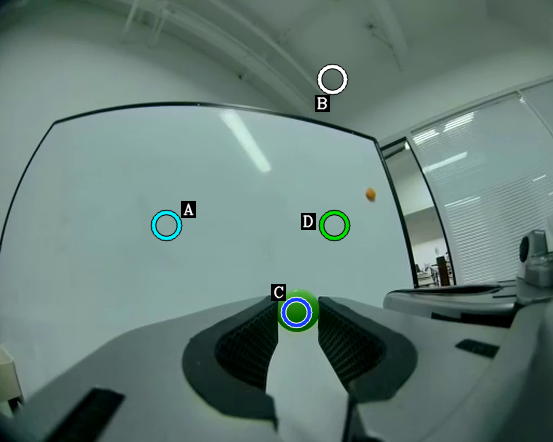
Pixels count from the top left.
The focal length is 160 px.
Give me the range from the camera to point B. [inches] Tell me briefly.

Somewhere near 65.1 inches.

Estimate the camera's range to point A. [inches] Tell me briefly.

That's 9.9 inches.

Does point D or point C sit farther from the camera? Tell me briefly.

I'd go with point D.

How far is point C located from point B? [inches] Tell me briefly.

Around 101.5 inches, point to point.

